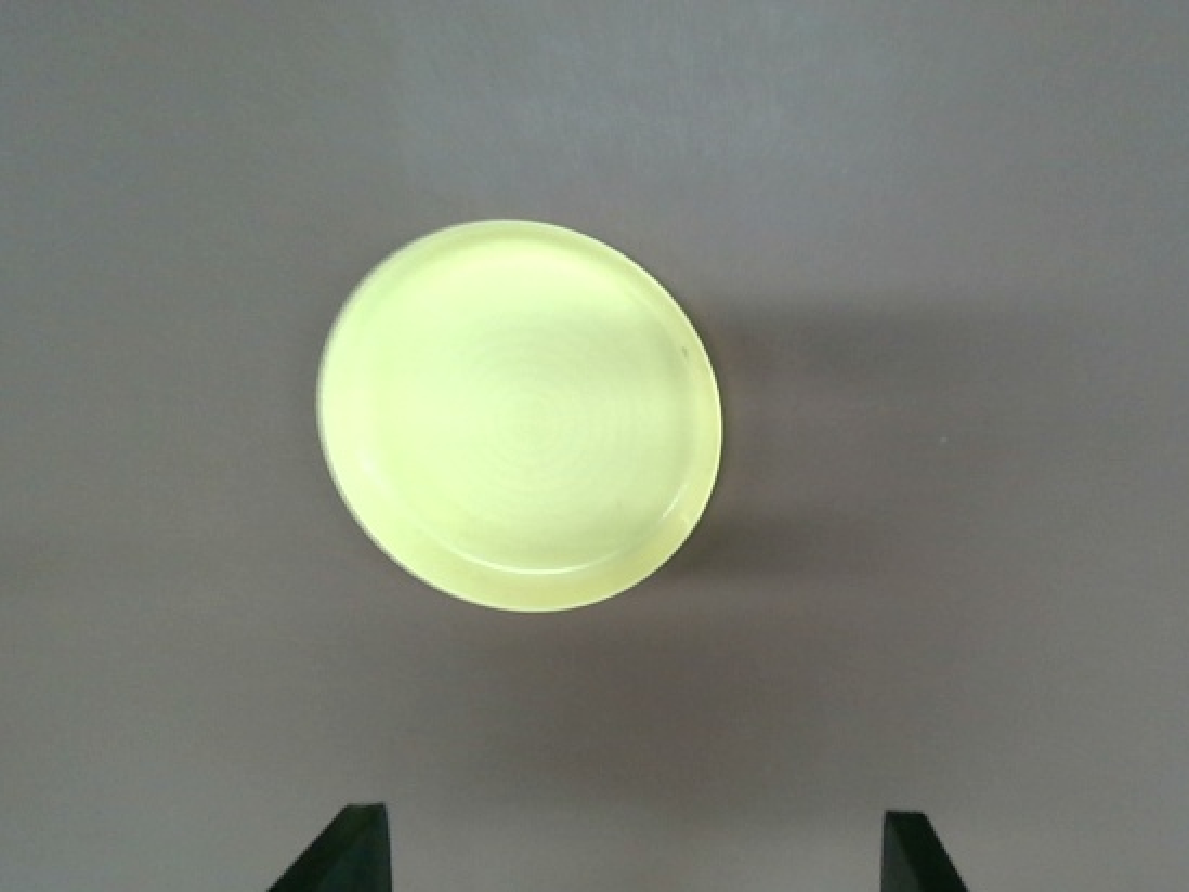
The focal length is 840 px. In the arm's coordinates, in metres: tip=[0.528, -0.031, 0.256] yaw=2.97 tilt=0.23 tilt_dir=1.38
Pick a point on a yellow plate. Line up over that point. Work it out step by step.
Yellow plate: at (523, 412)
Going straight down, the gripper lands at: (672, 465)
Gap right in the picture: about -0.071 m
Gap up in the picture: about 0.026 m
Picture right, in the arm's axes = (cos(yaw), sin(yaw)) = (cos(2.97), sin(2.97)) = (-0.985, 0.171)
Picture up, in the arm's axes = (-sin(yaw), cos(yaw)) = (-0.171, -0.985)
Move = gap right * picture right + gap up * picture up = -0.071 * (-0.985, 0.171) + 0.026 * (-0.171, -0.985) = (0.065, -0.038) m
New position = tip + move = (0.528, -0.031) + (0.065, -0.038) = (0.593, -0.069) m
Distance to move = sqrt(0.065^2 + (-0.038)^2) = 0.075 m
Lined up before the move (within 0.02 m)? 0.075 >= 0.02, so no
